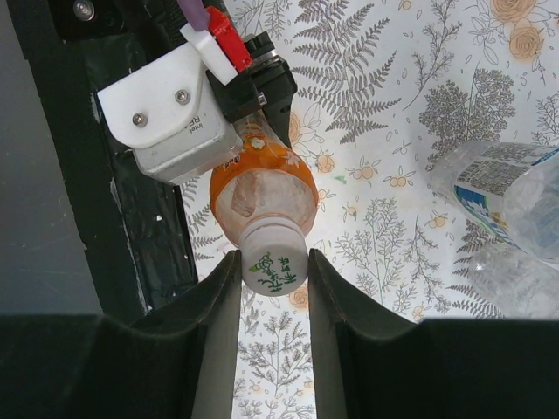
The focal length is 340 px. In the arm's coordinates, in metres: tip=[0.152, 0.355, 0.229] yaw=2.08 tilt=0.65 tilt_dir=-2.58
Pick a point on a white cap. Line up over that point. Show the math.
White cap: pixel (273, 269)
Where the gripper would land: (276, 257)
Offset right in the picture ≈ -0.001 m
Offset up in the picture ≈ -0.003 m
Picture right, in the arm's axes = (cos(yaw), sin(yaw)) = (cos(2.08), sin(2.08)) = (-0.487, 0.873)
Picture up, in the arm's axes = (-sin(yaw), cos(yaw)) = (-0.873, -0.487)
Move = offset right · picture right + offset up · picture up = -0.001 · (-0.487, 0.873) + (-0.003) · (-0.873, -0.487) = (0.003, 0.001) m
Target = tip + move = (0.152, 0.355) + (0.003, 0.001) = (0.155, 0.356) m
Length of the move = √(0.003² + 0.001²) = 0.003 m
Lined up already (within 0.02 m)? 0.003 < 0.02, so yes
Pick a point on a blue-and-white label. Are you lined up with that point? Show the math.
Blue-and-white label: pixel (502, 179)
Where the gripper would land: (276, 257)
Offset right in the picture ≈ 0.145 m
Offset up in the picture ≈ 0.024 m
Picture right, in the arm's axes = (cos(yaw), sin(yaw)) = (cos(2.08), sin(2.08)) = (-0.487, 0.873)
Picture up, in the arm's axes = (-sin(yaw), cos(yaw)) = (-0.873, -0.487)
Move = offset right · picture right + offset up · picture up = 0.145 · (-0.487, 0.873) + 0.024 · (-0.873, -0.487) = (-0.092, 0.115) m
Target = tip + move = (0.152, 0.355) + (-0.092, 0.115) = (0.060, 0.470) m
Length of the move = √((-0.092)² + 0.115²) = 0.147 m
Lined up (within 0.02 m)? 0.147 ≥ 0.02, so no
